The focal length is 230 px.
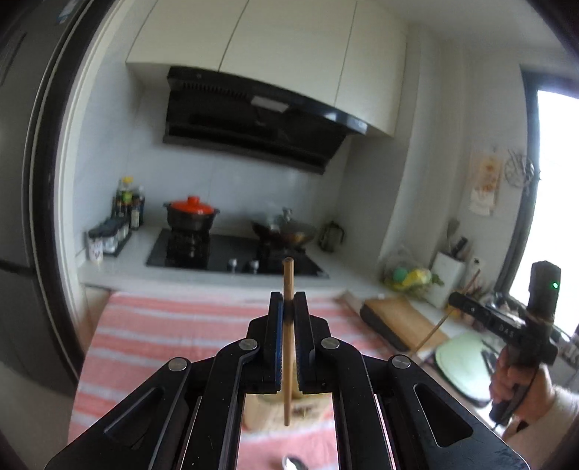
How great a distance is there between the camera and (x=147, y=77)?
0.676 m

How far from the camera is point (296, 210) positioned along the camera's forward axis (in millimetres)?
1357

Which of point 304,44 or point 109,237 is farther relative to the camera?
point 304,44

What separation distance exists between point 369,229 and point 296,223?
1.278ft

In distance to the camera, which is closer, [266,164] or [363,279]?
[363,279]

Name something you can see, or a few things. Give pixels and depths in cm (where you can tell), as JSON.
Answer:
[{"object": "wooden chopstick", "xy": [288, 277], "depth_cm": 14.6}, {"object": "wooden holder", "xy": [262, 414], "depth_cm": 28.5}, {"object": "spoon", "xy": [295, 467]}]

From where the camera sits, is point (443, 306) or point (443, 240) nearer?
point (443, 306)

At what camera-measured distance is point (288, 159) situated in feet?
3.783

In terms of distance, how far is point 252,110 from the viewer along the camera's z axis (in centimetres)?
90.6

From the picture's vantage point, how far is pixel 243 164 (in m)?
1.163

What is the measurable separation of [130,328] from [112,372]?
158mm

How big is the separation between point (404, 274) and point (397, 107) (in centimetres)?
84.5

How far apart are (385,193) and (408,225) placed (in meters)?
0.204

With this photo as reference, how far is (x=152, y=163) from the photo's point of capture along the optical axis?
0.973 m

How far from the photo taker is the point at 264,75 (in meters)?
0.711

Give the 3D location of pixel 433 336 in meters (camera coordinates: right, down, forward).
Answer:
(0.503, 0.346, 0.622)

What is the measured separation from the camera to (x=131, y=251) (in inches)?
28.61

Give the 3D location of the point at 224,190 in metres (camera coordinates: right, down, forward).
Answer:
(-0.346, -0.237, 1.168)
